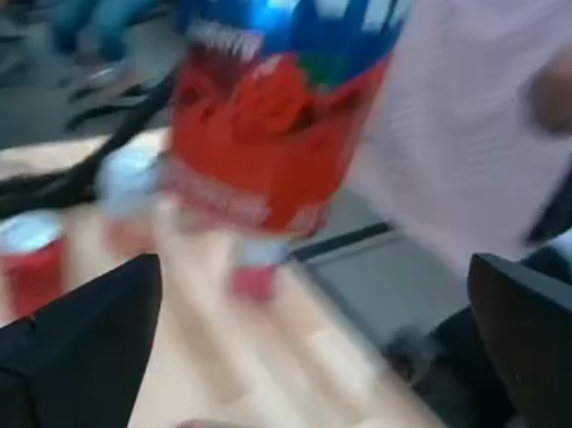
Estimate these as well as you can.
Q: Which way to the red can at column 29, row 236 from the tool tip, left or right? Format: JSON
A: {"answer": "left"}
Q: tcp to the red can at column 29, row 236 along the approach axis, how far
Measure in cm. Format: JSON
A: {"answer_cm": 30.9}
